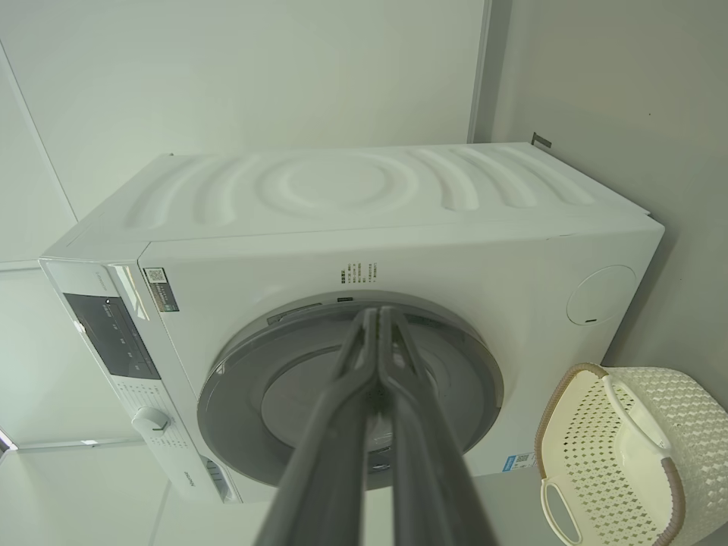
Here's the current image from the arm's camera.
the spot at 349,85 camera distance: 36.8 inches
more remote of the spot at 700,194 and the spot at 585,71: the spot at 585,71
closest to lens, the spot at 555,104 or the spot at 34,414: the spot at 555,104
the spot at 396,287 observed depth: 19.1 inches
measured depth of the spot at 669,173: 19.8 inches
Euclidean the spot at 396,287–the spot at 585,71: 22.2 inches
